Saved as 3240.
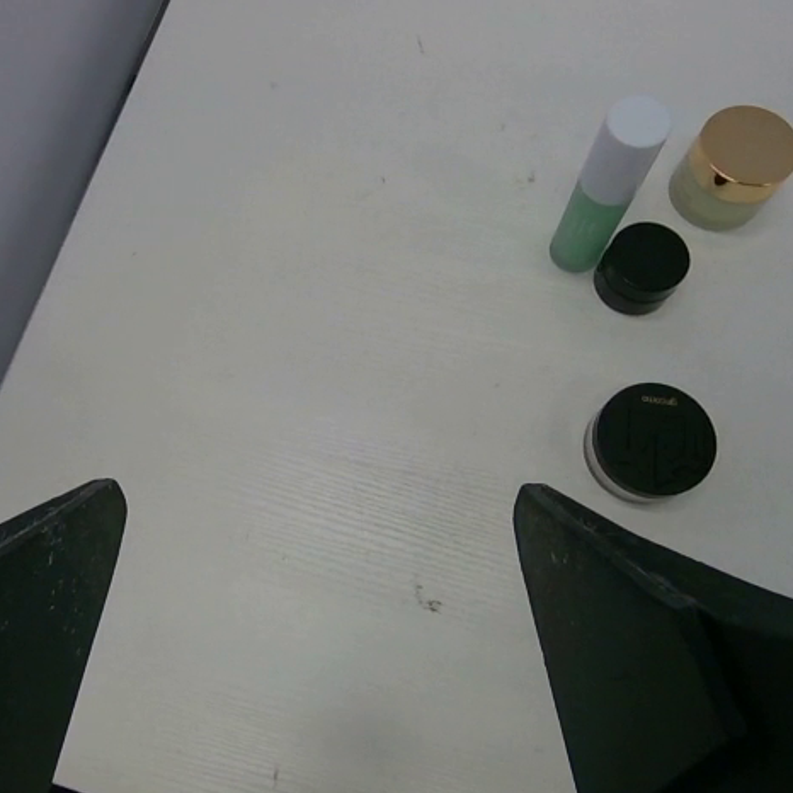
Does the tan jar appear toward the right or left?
right
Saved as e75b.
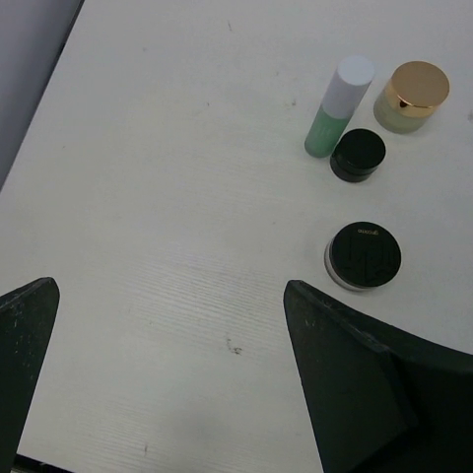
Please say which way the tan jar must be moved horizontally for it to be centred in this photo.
left
